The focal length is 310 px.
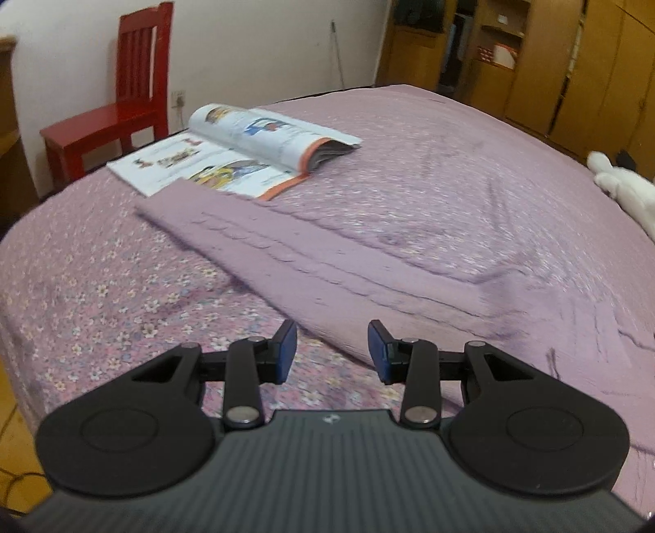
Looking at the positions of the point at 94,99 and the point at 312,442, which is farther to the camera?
the point at 94,99

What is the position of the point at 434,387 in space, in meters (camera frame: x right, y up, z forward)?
(0.027, -0.034, 0.071)

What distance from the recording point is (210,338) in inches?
7.63

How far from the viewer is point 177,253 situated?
249mm

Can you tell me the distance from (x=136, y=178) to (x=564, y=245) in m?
0.641

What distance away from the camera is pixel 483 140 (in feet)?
2.411

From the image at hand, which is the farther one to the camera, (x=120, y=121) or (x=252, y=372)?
(x=120, y=121)

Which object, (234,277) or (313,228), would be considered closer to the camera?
(234,277)

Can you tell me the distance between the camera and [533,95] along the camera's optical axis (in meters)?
1.850

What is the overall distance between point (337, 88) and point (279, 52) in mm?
854

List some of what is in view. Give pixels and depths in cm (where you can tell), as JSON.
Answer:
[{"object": "red chair", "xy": [119, 111], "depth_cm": 79.3}, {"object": "lilac cable-knit sweater", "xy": [369, 267]}, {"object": "flowered bedspread", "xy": [102, 295], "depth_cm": 19.7}, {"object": "open magazine", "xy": [246, 156], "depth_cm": 41.1}]

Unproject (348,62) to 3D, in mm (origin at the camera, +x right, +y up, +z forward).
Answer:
(145, 1736, 2358)

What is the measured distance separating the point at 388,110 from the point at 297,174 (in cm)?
49.4

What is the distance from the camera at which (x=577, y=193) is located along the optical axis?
638mm

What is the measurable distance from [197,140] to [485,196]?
477mm

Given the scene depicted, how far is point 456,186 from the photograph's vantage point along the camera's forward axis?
0.443m

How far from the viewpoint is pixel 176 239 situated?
0.865 ft

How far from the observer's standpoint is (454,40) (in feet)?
7.268
